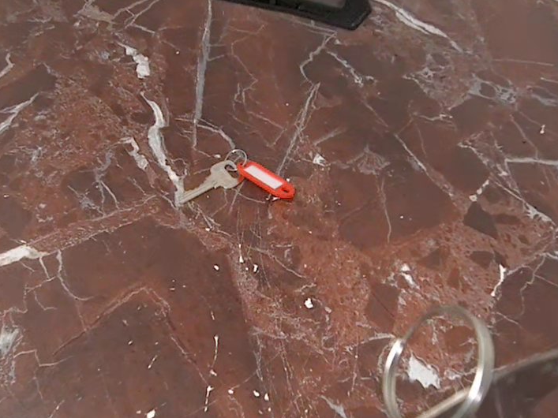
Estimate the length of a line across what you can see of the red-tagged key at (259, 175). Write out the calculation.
True span ≈ 4.6 cm
Opposite edges: (241, 164), (293, 196)
Span in pixels = √((293 - 241)² + (196 - 164)²) = 61 px
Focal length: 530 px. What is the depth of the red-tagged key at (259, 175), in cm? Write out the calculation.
Depth = focal length × true span / span in pixels = 530 × 4.6 / 61 = 40.0 cm
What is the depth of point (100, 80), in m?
0.46
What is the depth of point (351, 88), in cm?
47.7
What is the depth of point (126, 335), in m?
0.32
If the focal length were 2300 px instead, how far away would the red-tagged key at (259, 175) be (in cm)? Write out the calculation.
Depth = focal length × true span / span in pixels = 2300 × 4.6 / 61 = 173.4 cm
